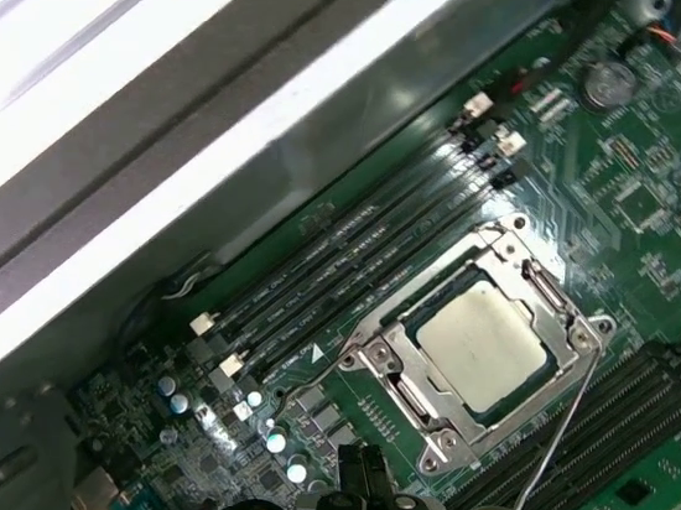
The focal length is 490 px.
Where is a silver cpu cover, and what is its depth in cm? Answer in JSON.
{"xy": [488, 343], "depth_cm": 20.0}
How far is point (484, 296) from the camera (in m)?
0.20
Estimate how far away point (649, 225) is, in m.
0.21
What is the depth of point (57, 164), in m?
0.07
